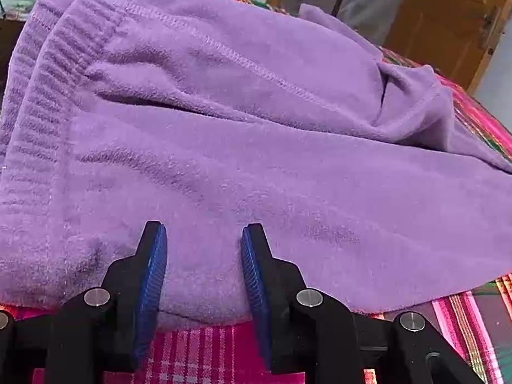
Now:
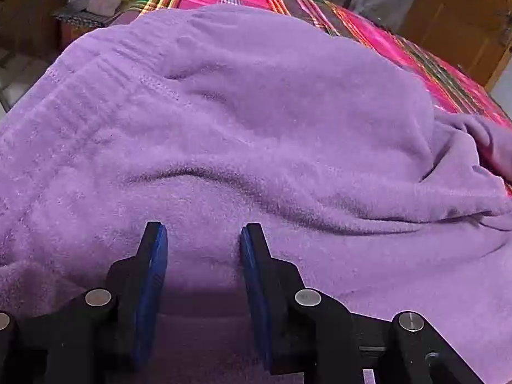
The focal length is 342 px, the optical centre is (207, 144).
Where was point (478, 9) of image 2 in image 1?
[457, 16]
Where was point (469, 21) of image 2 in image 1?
[449, 29]
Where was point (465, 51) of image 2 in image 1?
[447, 58]
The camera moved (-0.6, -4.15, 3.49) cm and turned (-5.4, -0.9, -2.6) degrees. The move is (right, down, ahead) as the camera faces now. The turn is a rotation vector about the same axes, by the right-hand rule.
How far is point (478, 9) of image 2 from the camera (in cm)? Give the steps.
Match in image 1: (457, 16)
Lens distortion: too large to triangulate
Depth ≈ 101.9 cm
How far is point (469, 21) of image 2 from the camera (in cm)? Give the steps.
Match in image 1: (449, 29)
Lens distortion: too large to triangulate
Depth ≈ 107.8 cm
